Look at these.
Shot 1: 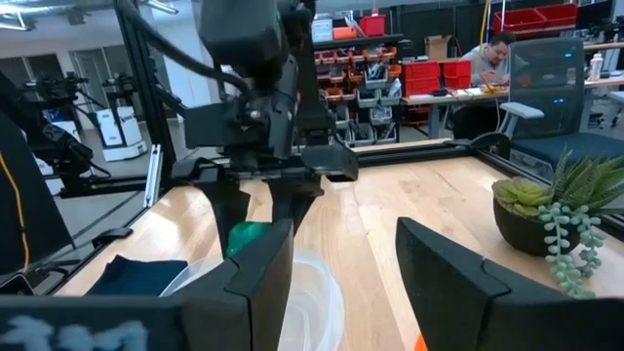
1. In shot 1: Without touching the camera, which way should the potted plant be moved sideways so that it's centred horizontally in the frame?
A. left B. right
A.
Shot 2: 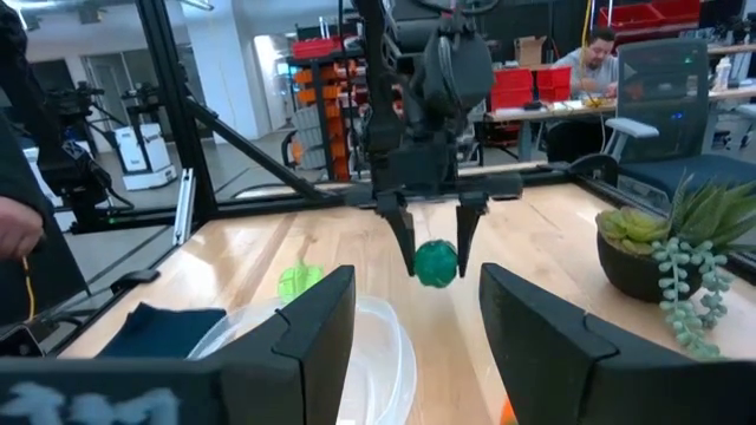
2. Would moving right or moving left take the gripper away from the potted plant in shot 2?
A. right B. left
B.
